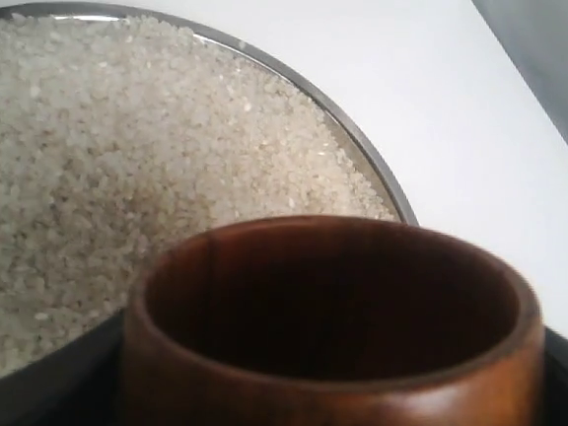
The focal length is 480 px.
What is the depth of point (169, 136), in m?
0.20
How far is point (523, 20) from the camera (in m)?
0.44
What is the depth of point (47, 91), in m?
0.19
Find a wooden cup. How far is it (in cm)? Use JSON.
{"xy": [330, 394], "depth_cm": 6.2}
